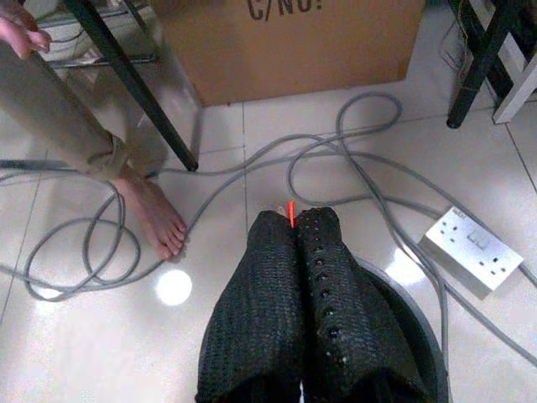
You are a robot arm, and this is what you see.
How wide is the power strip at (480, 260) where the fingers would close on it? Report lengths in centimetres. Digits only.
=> 9.3
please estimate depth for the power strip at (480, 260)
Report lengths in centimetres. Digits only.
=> 55.2
